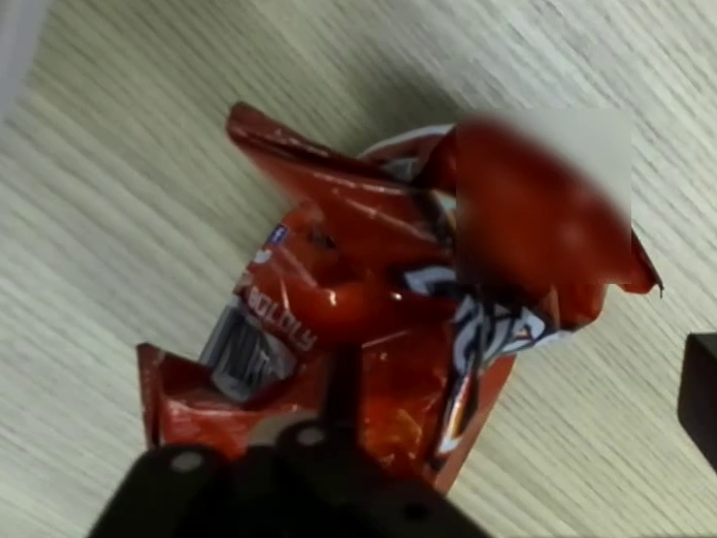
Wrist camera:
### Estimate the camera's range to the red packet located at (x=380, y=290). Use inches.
6.6 inches

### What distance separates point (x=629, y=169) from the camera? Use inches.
8.3 inches

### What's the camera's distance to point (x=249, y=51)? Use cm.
19.5 centimeters

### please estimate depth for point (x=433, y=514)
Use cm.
9.4 centimeters

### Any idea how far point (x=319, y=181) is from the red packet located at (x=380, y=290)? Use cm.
2.7 centimeters

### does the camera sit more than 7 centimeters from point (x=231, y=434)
Yes

